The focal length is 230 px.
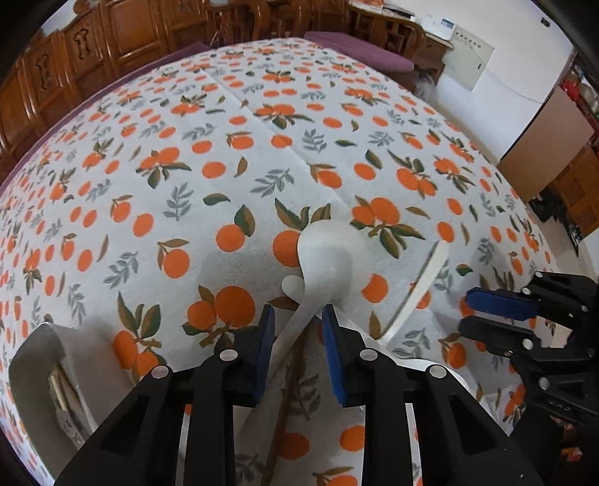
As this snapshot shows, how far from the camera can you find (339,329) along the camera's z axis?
0.096m

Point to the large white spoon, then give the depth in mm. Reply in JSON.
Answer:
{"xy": [329, 257], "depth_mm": 141}

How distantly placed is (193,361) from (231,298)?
0.158 feet

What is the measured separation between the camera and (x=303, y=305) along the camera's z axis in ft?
0.457

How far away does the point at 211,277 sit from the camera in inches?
5.65

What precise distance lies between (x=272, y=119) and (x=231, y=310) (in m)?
0.197

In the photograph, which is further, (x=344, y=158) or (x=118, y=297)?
(x=344, y=158)

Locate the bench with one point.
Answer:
(359, 50)

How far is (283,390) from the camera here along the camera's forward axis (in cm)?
12.0

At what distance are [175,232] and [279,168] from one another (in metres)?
0.099

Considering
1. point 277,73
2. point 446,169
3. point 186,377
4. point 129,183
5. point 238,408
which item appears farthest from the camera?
point 277,73

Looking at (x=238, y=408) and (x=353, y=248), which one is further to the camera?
(x=353, y=248)

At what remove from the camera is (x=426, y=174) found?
206 mm

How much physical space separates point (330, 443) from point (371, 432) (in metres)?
0.092

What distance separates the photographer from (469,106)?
97.6cm

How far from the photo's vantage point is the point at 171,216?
0.159m

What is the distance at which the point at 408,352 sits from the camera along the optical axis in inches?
5.29

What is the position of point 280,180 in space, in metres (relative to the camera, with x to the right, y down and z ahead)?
(-0.015, -0.060, 0.181)

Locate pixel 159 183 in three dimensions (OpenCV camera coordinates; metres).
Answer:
(-0.124, -0.063, 0.171)
